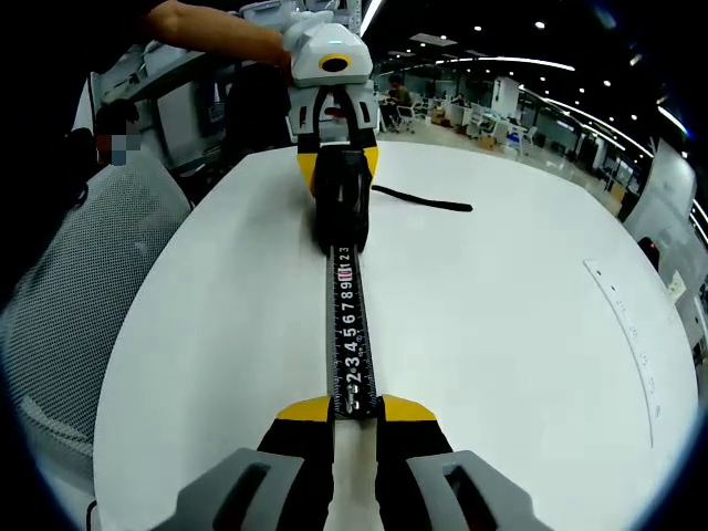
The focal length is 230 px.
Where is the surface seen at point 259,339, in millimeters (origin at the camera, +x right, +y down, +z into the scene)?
(-70, 41, 154)

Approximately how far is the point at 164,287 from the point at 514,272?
1.201 feet

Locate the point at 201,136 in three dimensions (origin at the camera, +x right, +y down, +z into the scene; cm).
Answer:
(-164.0, -153.7, 170.0)

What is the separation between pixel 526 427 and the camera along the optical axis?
0.105 metres

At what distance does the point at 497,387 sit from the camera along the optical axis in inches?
5.04

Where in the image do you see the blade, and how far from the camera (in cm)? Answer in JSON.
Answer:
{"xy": [351, 346], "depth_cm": 13.7}

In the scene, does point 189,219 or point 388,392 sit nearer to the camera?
point 388,392

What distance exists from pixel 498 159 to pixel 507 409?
658 mm

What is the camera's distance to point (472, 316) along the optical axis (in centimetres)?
16.8

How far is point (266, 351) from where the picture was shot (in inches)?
5.82

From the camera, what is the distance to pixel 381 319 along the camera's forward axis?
0.168 meters

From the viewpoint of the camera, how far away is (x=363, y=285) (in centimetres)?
18.9

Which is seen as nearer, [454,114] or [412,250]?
[412,250]

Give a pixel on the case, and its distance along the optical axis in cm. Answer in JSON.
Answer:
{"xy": [340, 199], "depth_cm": 17.9}

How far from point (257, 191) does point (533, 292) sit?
38.4 cm

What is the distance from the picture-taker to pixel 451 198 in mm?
300

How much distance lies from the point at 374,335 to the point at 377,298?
33mm

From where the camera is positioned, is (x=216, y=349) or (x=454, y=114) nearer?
(x=216, y=349)

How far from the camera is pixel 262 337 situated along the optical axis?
155 millimetres
